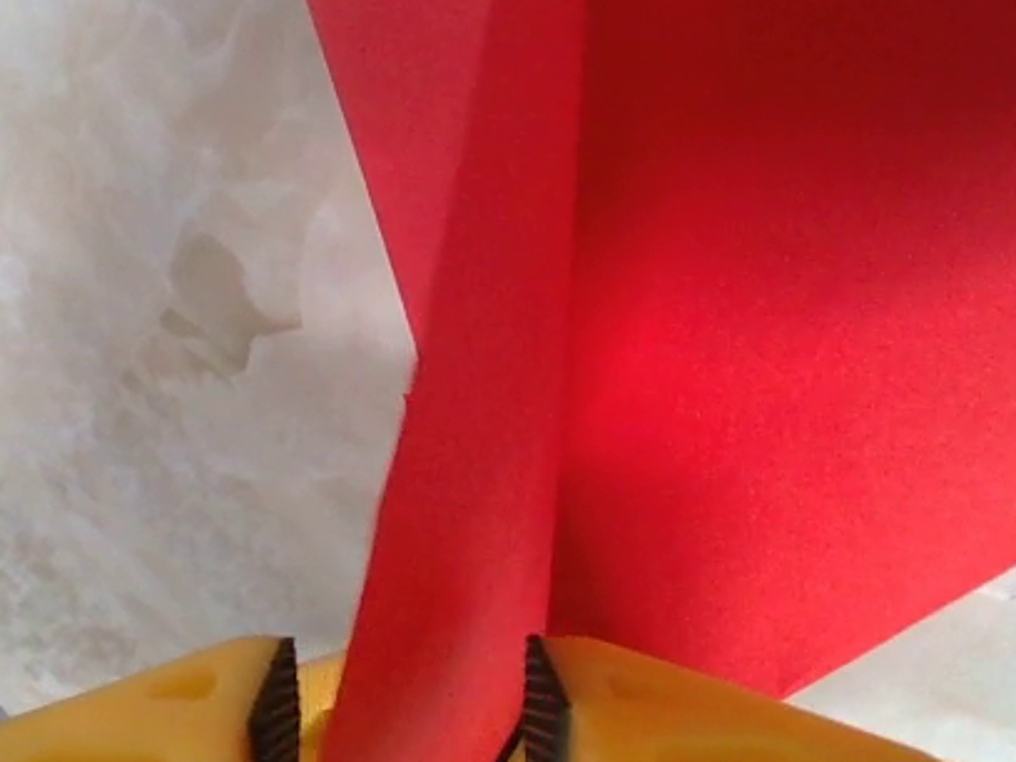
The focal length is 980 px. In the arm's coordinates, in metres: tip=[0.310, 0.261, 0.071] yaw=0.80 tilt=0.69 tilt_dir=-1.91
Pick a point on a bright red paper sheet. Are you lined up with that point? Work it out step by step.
Bright red paper sheet: at (763, 38)
Spot straight below the gripper: (650, 378)
Gap right in the picture: about 0.001 m
Gap up in the picture: about 0.045 m
Picture right, in the arm's axes = (cos(yaw), sin(yaw)) = (cos(0.80), sin(0.80)) = (0.697, 0.717)
Picture up, in the arm's axes = (-sin(yaw), cos(yaw)) = (-0.717, 0.697)
Move = gap right * picture right + gap up * picture up = 0.001 * (0.697, 0.717) + 0.045 * (-0.717, 0.697) = (-0.032, 0.032) m
Goal = tip + move = (0.310, 0.261) + (-0.032, 0.032) = (0.278, 0.293) m
Distance to move = sqrt((-0.032)^2 + 0.032^2) = 0.045 m
Lined up (within 0.02 m)? 0.045 >= 0.02, so no
